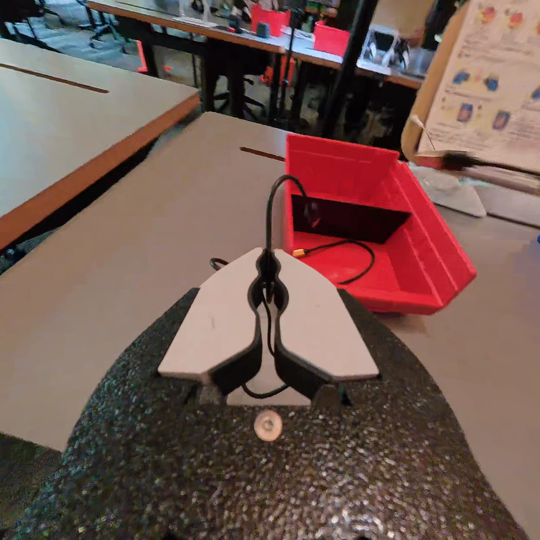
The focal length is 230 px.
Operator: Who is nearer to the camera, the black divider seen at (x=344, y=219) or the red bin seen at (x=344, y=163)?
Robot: Going with the black divider.
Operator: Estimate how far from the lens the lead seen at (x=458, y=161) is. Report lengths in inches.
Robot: The lead seen at (x=458, y=161) sits about 16.4 in away.
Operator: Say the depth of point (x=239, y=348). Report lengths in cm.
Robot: 7.0 cm.
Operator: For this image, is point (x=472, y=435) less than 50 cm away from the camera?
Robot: yes
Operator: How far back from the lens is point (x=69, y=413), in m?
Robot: About 0.206 m from the camera.
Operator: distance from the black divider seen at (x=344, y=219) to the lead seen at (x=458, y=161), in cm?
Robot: It comes to 25.8 cm.
